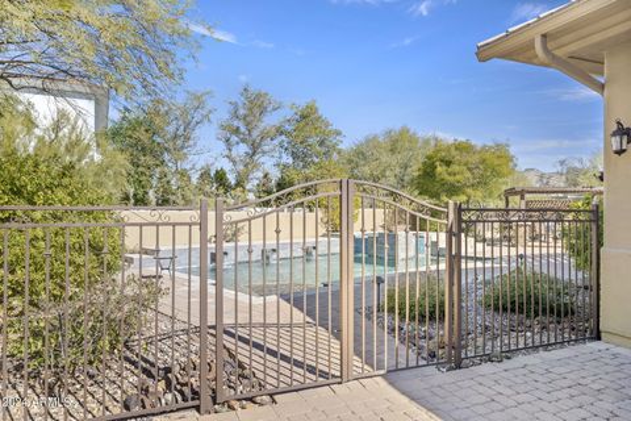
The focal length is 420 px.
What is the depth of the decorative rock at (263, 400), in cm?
354.1
